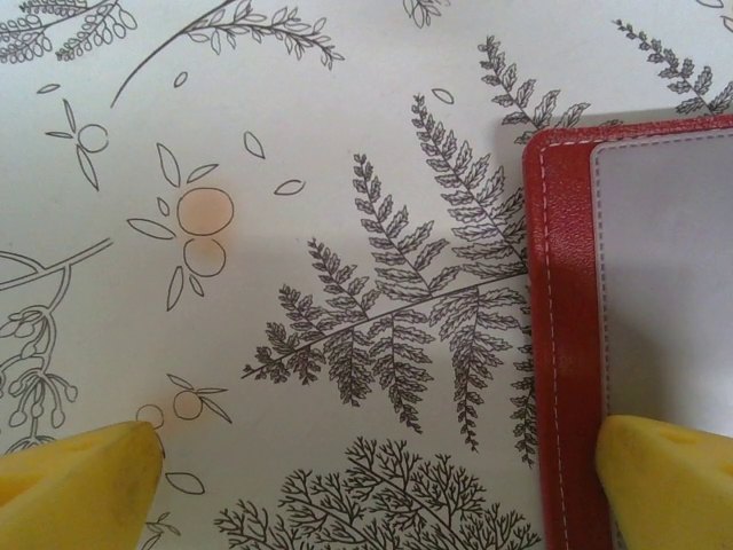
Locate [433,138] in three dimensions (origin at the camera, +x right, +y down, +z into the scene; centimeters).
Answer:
(1.4, -3.0, 9.7)

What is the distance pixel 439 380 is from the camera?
0.098 m

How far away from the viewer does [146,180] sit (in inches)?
3.89

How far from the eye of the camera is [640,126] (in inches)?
3.61

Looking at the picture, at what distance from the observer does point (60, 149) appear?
3.91 inches

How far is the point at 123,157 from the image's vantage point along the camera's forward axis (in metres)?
0.099

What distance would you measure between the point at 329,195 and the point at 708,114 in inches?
3.30

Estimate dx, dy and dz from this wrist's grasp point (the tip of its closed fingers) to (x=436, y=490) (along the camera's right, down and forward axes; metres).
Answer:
(0.013, 0.013, 0.004)

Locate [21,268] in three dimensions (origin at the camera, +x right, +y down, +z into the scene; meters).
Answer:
(-0.079, -0.002, 0.100)

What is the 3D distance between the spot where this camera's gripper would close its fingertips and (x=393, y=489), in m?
0.014

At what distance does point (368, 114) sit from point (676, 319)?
3.10 inches

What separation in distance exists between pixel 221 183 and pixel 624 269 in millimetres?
88

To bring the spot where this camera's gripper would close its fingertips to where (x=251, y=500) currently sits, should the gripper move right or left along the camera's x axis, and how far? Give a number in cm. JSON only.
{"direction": "left", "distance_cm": 2.9}

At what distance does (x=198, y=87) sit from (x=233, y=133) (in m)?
0.013

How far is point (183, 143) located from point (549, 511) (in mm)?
113

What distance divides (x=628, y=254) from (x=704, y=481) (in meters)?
0.044

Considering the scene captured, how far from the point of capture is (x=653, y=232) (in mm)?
92

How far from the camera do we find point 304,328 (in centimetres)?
9.8

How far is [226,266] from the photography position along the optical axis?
0.324 feet

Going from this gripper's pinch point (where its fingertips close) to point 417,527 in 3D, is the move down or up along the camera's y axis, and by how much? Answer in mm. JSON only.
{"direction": "down", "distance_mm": 22}

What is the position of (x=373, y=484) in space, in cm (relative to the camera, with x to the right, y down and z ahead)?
(0.1, 4.6, 9.9)

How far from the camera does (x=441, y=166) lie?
0.318 feet
